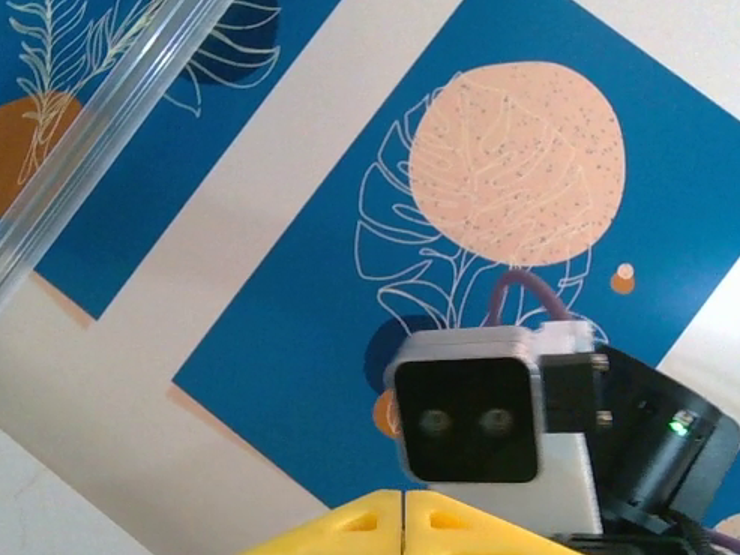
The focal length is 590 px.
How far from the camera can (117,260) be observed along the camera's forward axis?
69.3 cm

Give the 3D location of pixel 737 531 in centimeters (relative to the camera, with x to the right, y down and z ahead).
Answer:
(40.0, 27.7, 60.9)

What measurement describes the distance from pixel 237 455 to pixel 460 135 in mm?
439

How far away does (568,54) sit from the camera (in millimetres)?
662

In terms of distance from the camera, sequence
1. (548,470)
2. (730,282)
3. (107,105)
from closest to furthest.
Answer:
(548,470) → (730,282) → (107,105)

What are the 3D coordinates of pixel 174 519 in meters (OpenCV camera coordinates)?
(-0.221, 0.275, 0.665)

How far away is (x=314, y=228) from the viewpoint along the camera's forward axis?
675 mm

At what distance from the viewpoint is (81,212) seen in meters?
0.70

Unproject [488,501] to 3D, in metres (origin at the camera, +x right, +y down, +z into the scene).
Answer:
(0.036, 0.068, 0.175)

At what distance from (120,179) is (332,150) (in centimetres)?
24.9

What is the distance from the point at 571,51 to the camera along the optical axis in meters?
0.66

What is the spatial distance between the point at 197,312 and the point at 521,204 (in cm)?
38.6

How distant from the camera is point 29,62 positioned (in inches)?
22.39

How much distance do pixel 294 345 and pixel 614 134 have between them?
42.9 cm

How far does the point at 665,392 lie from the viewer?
0.742 ft

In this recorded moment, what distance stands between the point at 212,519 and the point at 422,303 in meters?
0.34

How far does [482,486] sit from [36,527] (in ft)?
1.68

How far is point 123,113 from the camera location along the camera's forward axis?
682 millimetres

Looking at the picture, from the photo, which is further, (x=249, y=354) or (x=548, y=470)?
(x=249, y=354)

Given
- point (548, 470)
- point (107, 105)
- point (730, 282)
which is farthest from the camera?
point (107, 105)

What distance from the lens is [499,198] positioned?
65.8cm

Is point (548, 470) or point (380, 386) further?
point (380, 386)
